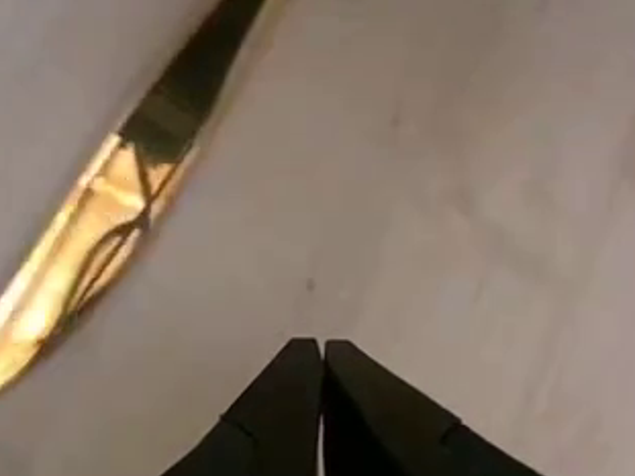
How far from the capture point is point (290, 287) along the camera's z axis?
152 millimetres

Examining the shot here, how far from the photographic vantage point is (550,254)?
0.17 metres

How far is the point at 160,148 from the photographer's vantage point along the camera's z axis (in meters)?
0.15

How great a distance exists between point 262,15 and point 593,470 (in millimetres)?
136

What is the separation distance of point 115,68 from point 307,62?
4.6 centimetres

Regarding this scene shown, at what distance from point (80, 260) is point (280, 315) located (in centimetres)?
4.6

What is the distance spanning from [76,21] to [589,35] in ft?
0.44

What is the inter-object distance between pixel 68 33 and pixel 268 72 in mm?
48

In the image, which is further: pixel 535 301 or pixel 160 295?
pixel 535 301

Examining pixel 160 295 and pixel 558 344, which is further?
pixel 558 344

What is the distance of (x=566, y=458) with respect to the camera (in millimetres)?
163

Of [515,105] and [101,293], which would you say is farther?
[515,105]

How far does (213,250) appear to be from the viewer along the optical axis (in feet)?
0.49

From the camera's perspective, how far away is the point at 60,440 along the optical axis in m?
0.13

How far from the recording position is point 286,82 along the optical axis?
16.1cm

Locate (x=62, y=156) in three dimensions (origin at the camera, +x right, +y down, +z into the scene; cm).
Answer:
(-5.7, -1.8, 14.3)

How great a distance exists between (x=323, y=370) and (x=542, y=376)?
9.0cm

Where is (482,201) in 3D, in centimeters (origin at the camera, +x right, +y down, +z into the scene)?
(4.0, -0.9, 17.0)

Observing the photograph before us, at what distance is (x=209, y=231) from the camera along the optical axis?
14.9 centimetres

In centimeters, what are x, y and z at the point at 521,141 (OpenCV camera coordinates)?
(5.1, -2.4, 17.6)

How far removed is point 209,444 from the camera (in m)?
0.07
